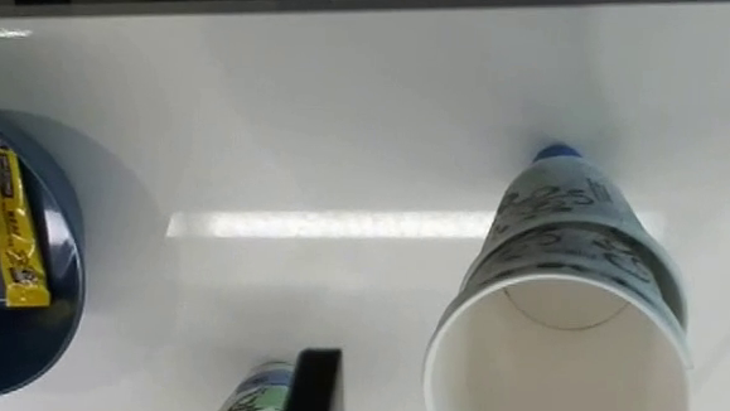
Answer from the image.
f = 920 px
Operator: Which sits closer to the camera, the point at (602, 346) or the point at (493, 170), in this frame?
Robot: point at (602, 346)
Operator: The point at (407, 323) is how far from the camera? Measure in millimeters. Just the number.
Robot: 544
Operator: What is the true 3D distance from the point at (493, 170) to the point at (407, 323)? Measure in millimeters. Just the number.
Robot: 107
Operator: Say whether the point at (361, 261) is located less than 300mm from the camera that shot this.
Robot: No
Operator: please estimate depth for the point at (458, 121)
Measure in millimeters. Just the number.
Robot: 499
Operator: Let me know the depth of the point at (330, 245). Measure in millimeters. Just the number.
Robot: 534
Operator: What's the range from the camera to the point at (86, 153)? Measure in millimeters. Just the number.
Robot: 537
